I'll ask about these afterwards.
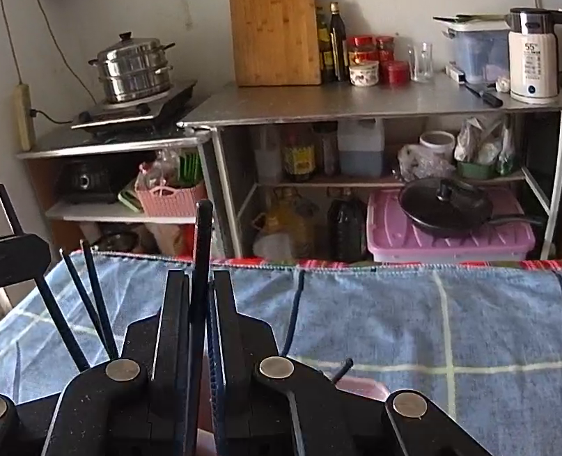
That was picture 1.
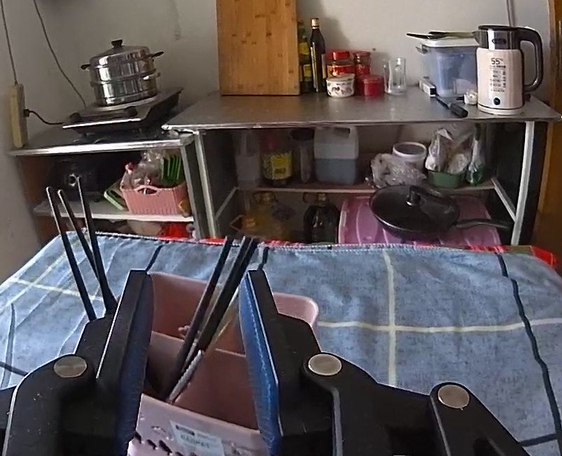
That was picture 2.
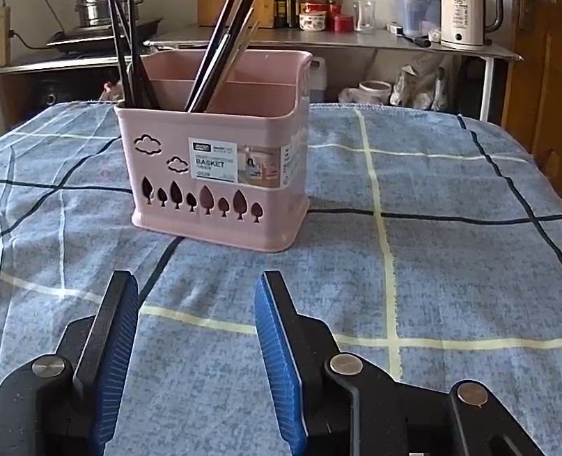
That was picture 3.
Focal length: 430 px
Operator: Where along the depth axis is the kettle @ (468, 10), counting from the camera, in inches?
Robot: ~41.7 inches
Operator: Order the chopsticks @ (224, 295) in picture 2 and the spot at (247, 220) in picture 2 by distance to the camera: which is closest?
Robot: the chopsticks @ (224, 295) in picture 2
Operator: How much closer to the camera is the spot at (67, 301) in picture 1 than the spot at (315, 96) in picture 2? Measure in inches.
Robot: 36.1 inches
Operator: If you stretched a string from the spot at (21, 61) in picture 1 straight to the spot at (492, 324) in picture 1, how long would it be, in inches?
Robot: ~60.6 inches
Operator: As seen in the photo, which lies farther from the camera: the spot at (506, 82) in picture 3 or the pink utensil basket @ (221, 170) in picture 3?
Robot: the spot at (506, 82) in picture 3
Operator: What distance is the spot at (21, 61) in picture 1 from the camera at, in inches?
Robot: ~47.8 inches
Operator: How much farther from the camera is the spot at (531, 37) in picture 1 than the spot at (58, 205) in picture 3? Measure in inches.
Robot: 19.0 inches
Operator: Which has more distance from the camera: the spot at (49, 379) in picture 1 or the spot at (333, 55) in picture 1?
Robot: the spot at (333, 55) in picture 1
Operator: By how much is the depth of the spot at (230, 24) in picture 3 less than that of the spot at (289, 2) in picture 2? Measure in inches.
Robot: 42.1 inches
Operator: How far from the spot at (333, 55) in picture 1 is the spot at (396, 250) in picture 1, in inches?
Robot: ~26.3 inches
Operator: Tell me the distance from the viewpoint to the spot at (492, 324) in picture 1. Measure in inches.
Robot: ~16.1 inches
